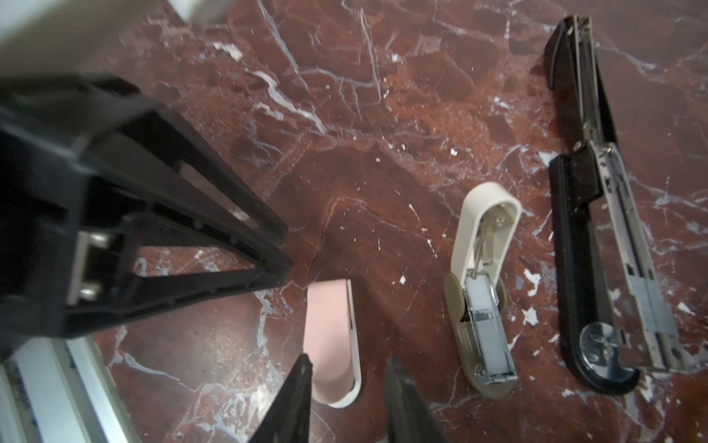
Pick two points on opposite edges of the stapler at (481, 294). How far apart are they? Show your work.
Physical span ≈ 11.1 cm
Endpoints: (479, 391), (484, 183)
Span in the image = √((484 - 479)² + (391 - 183)²) = 208 px
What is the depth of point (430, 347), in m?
0.160
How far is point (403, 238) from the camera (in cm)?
18.8
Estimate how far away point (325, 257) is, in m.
0.186
